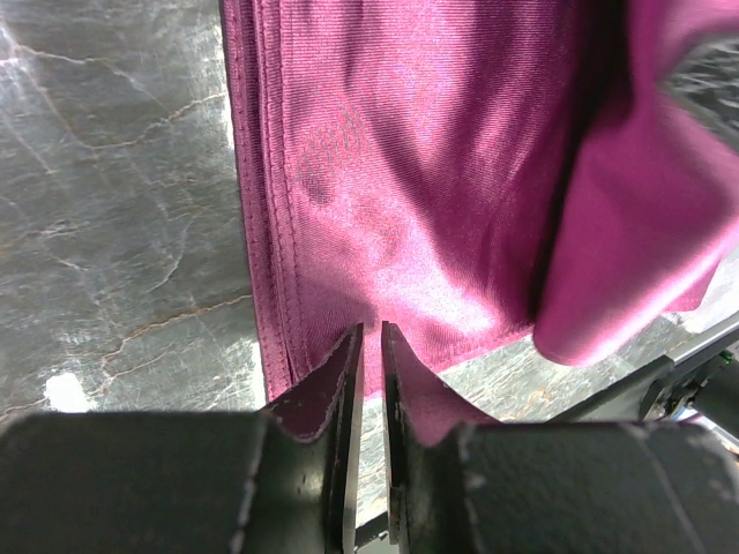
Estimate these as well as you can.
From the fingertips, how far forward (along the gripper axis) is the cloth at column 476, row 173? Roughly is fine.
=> around 4 cm
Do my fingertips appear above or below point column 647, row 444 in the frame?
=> above
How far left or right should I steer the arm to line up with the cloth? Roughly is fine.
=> right 3 cm
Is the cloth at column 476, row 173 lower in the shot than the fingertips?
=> no
